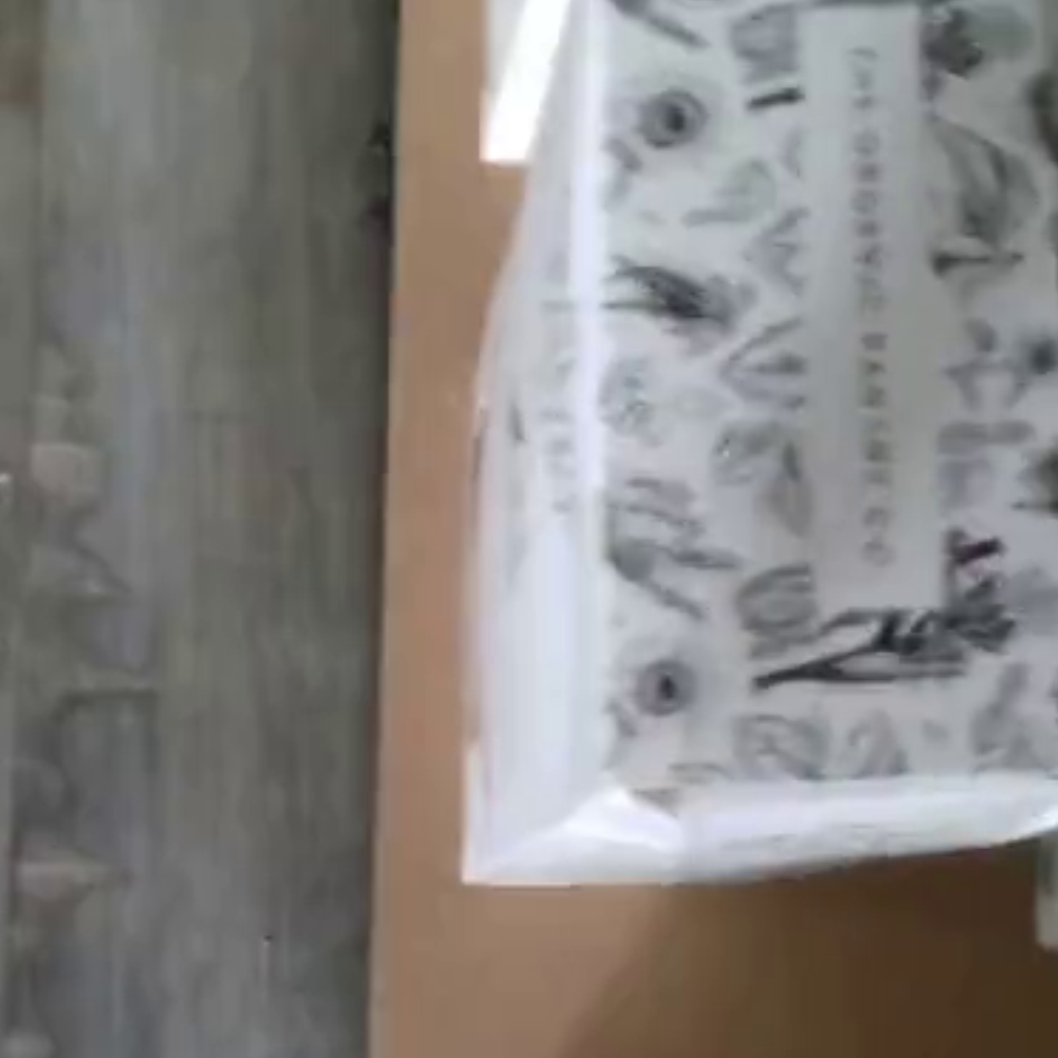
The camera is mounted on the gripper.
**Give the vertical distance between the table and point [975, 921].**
0.000 m

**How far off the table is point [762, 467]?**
0.184 m

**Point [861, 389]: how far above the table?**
0.185 m

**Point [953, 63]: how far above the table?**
0.183 m

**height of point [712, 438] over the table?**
0.183 m

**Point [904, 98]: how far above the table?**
0.183 m

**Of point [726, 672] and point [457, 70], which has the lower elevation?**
Point [457, 70]

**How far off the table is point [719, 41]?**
0.182 m

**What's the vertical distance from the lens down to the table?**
0.381 m

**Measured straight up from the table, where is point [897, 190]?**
0.184 m

